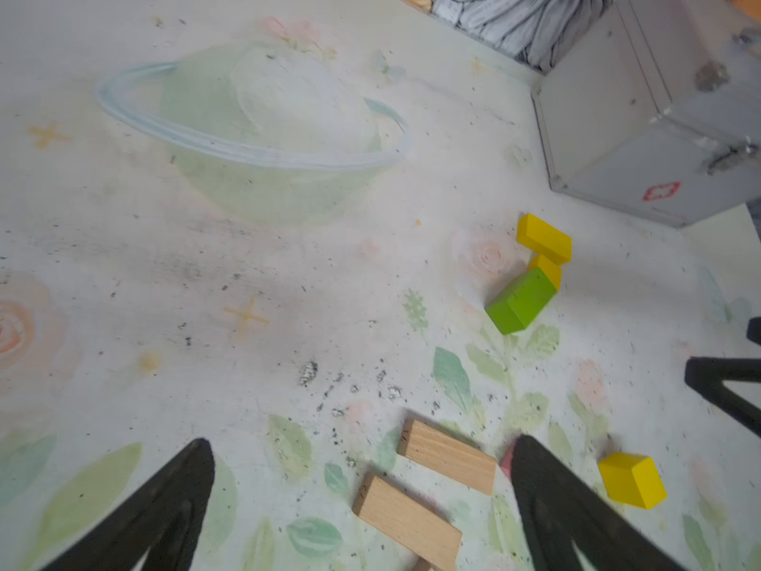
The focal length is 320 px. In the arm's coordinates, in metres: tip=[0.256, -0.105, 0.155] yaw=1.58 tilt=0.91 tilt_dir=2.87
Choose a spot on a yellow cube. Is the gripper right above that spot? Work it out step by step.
Yellow cube: pixel (634, 486)
Spot straight below the gripper: (291, 438)
Offset right in the image ≈ 0.282 m
Offset up in the image ≈ -0.040 m
Image right, in the arm's axes = (cos(yaw), sin(yaw)) = (cos(1.58), sin(1.58)) = (-0.009, 1.000)
Image up, in the arm's axes = (-sin(yaw), cos(yaw)) = (-1.000, -0.009)
Move = offset right × image right + offset up × image up = 0.282 × (-0.009, 1.000) + (-0.040) × (-1.000, -0.009) = (0.037, 0.282) m
New position = tip + move = (0.256, -0.105) + (0.037, 0.282) = (0.293, 0.177) m
Length of the move = √(0.037² + 0.282²) = 0.284 m
Lined up (within 0.02 m)? 0.284 ≥ 0.02, so no
